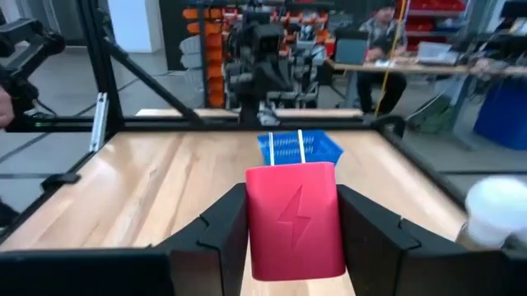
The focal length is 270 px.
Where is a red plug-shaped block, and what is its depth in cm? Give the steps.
Location: (294, 222)
Edge pixels: (290, 164), (299, 280)
Size in pixels = √((299 - 290)² + (280 - 164)²) = 116 px
Real size ≈ 3.8 cm
Depth = focal length · real size / size in pixels = 270 · 3.8 / 116 = 8.8 cm
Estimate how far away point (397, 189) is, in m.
0.517
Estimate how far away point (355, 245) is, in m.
0.081
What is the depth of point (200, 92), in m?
3.025
